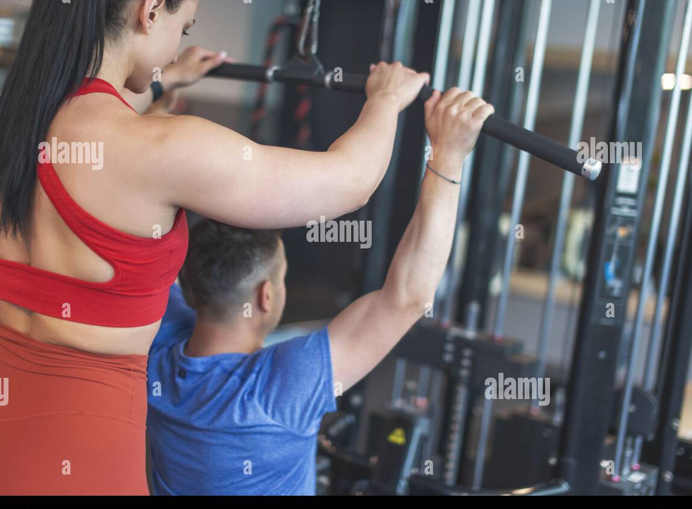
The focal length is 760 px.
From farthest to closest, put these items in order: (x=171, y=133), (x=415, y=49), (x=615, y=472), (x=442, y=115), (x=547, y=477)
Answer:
1. (x=415, y=49)
2. (x=547, y=477)
3. (x=615, y=472)
4. (x=442, y=115)
5. (x=171, y=133)

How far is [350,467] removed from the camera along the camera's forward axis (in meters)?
1.96

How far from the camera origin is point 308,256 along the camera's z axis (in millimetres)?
6782

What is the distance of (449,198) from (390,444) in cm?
98

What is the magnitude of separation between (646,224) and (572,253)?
0.49 meters

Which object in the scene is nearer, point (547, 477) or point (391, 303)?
point (391, 303)

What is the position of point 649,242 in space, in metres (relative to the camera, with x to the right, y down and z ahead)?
(0.70, -0.03, 1.78)

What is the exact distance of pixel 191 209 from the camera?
0.94 metres

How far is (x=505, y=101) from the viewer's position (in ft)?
8.01

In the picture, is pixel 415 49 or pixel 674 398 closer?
pixel 674 398

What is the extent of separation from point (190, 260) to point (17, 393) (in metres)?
0.41

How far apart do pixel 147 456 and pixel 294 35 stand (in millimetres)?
4480

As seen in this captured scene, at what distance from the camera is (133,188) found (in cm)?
91

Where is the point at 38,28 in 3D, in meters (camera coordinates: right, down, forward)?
(-0.39, -0.29, 0.98)

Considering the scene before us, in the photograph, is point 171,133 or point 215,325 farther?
point 215,325

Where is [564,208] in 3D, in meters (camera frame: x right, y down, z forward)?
(0.65, -0.14, 2.30)

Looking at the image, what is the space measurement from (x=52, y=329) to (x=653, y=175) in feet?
15.6

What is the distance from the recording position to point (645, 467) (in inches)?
77.3

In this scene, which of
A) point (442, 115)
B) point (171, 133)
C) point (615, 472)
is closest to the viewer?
point (171, 133)

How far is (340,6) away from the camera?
6.46m

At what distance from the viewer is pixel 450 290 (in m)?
2.15

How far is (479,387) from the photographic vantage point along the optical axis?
206 cm

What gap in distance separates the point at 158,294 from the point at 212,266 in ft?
0.94
